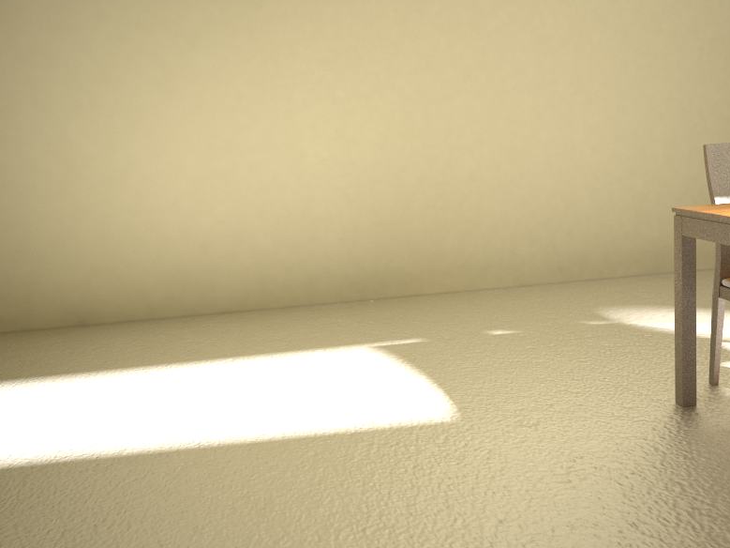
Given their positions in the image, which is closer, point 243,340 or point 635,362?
point 635,362

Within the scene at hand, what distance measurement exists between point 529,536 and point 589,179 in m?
3.99

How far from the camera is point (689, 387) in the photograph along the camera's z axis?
331 centimetres

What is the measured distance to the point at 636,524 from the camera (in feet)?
7.86

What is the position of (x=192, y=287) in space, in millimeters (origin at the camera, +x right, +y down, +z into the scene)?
(-1173, 92, 5649)

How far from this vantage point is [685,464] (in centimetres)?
277

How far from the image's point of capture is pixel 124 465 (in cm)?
308

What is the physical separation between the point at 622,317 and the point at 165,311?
9.73 feet

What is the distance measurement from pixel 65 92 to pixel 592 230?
3.73 m

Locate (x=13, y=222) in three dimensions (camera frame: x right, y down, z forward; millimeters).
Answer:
(-2300, -334, 5421)

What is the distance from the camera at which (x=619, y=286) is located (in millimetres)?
5748

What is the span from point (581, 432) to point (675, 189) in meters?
3.44

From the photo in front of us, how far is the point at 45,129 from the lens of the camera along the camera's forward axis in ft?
17.6

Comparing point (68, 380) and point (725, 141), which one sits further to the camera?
point (725, 141)

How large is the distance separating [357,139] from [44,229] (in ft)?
7.08

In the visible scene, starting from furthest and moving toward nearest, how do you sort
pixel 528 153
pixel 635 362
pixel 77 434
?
pixel 528 153 > pixel 635 362 > pixel 77 434

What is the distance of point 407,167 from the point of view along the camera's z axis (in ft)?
18.8

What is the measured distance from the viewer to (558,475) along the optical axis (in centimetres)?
275

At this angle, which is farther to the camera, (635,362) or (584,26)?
(584,26)

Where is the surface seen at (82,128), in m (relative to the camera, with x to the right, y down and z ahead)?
(-1.84, -0.95, 5.39)

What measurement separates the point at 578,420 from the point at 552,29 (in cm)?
337

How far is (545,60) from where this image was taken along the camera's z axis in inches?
226

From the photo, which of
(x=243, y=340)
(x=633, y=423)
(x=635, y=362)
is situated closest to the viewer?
(x=633, y=423)
